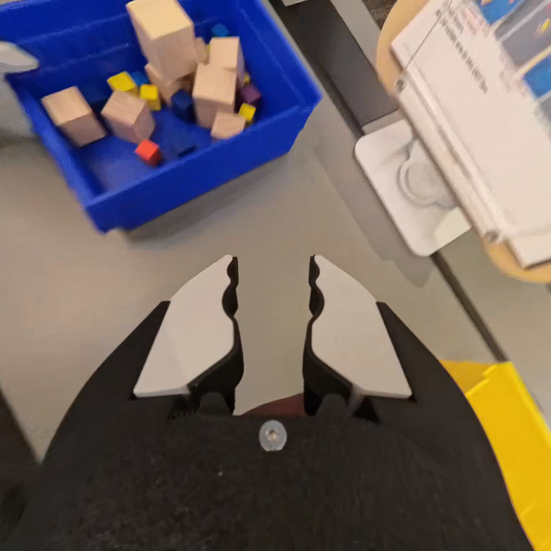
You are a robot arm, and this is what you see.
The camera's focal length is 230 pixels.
Question: How far off is the point at [77, 62] from whoever took this picture?
Answer: 278 mm

Question: Check: the cubes located at [214, 89] nearer than 180 mm to camera? Write 1 for yes and 0 for no.
Answer: 0

Question: distance camera the yellow box located at [512, 441]
Answer: 286 mm

